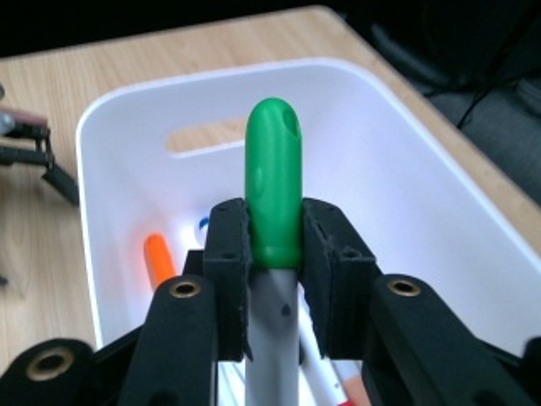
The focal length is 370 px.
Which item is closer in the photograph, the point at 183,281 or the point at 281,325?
the point at 183,281

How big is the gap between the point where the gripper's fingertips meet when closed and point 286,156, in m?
0.021

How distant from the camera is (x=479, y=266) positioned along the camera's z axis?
0.654 feet

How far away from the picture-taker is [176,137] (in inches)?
15.01

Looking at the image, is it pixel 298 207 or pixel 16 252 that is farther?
pixel 16 252

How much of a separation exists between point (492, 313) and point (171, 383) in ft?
0.659

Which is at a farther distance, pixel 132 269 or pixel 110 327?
pixel 132 269

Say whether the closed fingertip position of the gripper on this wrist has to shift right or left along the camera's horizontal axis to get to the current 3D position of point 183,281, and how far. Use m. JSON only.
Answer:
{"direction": "left", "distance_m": 0.017}

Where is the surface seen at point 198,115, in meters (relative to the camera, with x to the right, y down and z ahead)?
(-0.047, -0.056, 0.235)

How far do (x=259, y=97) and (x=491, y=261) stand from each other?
0.162 metres

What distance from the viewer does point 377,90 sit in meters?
0.231

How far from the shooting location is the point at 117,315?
158 millimetres

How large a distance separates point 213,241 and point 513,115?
1822 mm

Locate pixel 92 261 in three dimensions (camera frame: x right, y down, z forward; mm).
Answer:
(-70, 23, 138)

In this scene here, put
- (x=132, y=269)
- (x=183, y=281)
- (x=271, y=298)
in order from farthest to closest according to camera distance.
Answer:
1. (x=132, y=269)
2. (x=271, y=298)
3. (x=183, y=281)

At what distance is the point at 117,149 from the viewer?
0.220 metres

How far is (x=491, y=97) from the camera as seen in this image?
1.615m

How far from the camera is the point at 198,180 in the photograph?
0.282 meters

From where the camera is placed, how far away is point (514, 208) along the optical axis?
1.274ft

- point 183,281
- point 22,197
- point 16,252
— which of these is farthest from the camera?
point 22,197

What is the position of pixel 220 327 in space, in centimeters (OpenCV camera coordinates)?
(-1.0, 2.5, 7.4)

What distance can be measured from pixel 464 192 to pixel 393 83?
327 millimetres

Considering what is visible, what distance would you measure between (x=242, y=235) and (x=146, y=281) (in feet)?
0.713

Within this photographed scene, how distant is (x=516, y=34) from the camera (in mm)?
1361

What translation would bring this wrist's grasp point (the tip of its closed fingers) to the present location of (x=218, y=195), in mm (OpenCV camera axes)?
(-43, -13, 191)

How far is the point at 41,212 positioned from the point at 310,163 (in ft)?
0.784

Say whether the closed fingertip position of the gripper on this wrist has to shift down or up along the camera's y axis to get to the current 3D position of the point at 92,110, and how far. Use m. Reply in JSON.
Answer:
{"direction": "up", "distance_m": 0.055}
